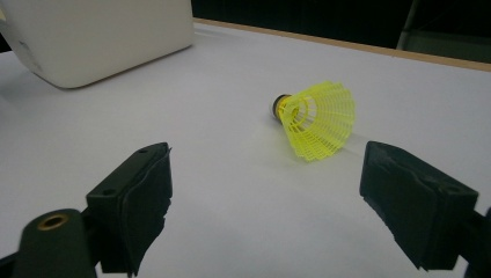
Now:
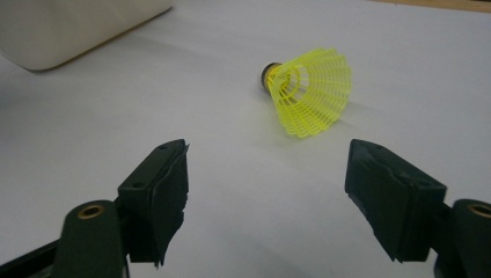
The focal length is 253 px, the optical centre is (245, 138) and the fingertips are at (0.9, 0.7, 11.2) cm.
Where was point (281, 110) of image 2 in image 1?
[291, 136]
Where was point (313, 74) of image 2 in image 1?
[320, 106]
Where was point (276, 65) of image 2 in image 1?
[286, 96]
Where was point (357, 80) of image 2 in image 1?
[359, 116]
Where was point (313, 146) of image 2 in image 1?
[319, 169]
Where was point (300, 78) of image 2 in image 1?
[308, 109]
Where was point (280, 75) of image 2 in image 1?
[292, 103]
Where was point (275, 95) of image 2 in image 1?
[285, 121]
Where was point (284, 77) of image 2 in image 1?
[295, 104]
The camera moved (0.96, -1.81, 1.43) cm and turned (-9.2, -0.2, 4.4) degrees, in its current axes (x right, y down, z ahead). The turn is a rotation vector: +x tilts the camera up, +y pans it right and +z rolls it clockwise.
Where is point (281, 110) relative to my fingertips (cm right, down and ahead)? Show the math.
Same point in image 1: (291, 136)
Lens distortion: small
Without the rotation = (291, 136) rotated by (9.2, 0.2, -4.4) degrees = (291, 91)
Parallax in y = 91 - 110 = -19 px
Pixels from centre = 91 - 138 = -47 px
Depth = (focal length × move down - pixels from centre × move ahead) / parallax = (253 × (-1.81) - (-47) × 1.43) / (-19) = (-457.93 - (-67.21)) / (-19) = -390.72 / (-19) = 20.6 cm
Right of the camera = (x - centre x) × depth / focal length = (281 - 245) × 20.6 / 253 = 2.9 cm
Down from the camera = (y - centre y) × depth / focal length = (110 - 138) × 20.6 / 253 = -2.3 cm
Offset = (right, down, depth) - fingertips = (2.9, -2.3, 20.6) - (0.9, 0.7, 11.2) = (2.0, -3.0, 9.4) cm
Between the fingers? no
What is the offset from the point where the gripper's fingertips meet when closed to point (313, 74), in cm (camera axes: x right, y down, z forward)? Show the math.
Same point in image 1: (320, 106)
Lens distortion: small
Without the rotation = (320, 106) rotated by (9.2, 0.2, -4.4) degrees = (319, 57)
Parallax in y = 57 - 74 = -17 px
Pixels from centre = 57 - 138 = -81 px
Depth = (focal length × move down - pixels from centre × move ahead) / parallax = (253 × (-1.81) - (-81) × 1.43) / (-17) = (-457.93 - (-115.83)) / (-17) = -342.1 / (-17) = 20.1 cm
Right of the camera = (x - centre x) × depth / focal length = (313 - 245) × 20.1 / 253 = 5.4 cm
Down from the camera = (y - centre y) × depth / focal length = (74 - 138) × 20.1 / 253 = -5.1 cm
Offset = (right, down, depth) - fingertips = (5.4, -5.1, 20.1) - (0.9, 0.7, 11.2) = (4.5, -5.8, 8.9) cm
Between the fingers? no
